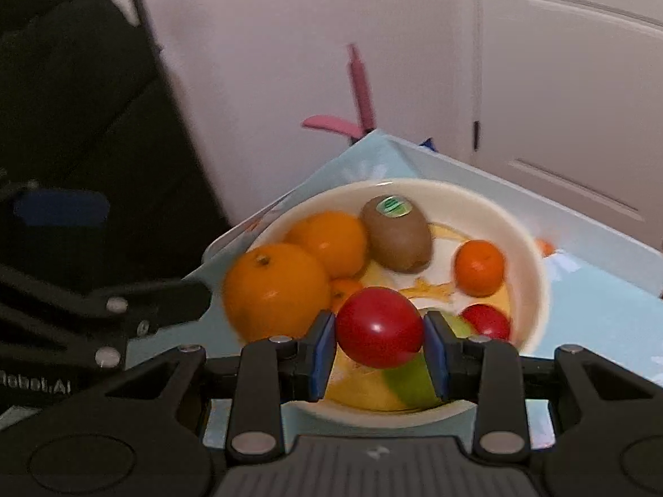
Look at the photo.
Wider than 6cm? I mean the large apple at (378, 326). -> nope
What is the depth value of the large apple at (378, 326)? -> Roughly 13.2cm from the viewpoint.
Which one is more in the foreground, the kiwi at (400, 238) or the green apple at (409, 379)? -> That's the green apple.
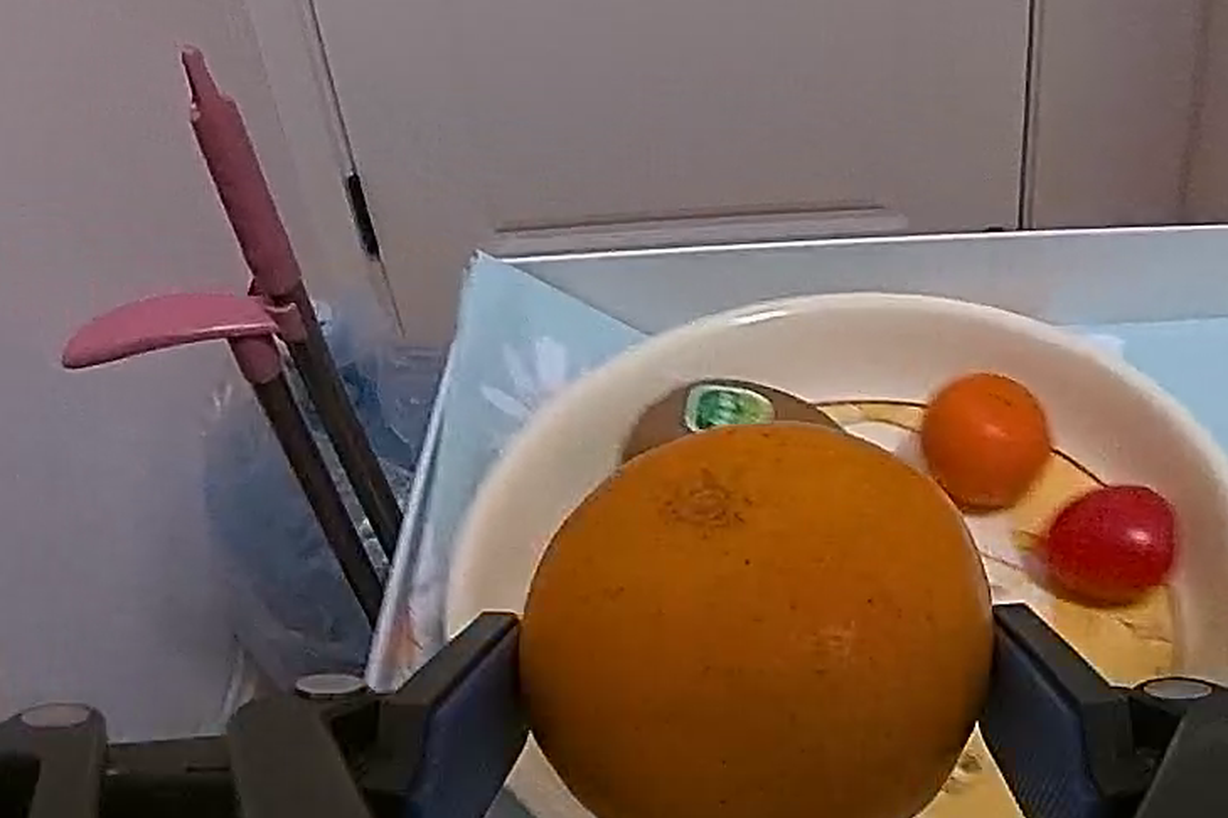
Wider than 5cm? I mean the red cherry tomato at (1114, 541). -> nope
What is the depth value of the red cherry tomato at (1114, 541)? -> Roughly 30.6cm from the viewpoint.
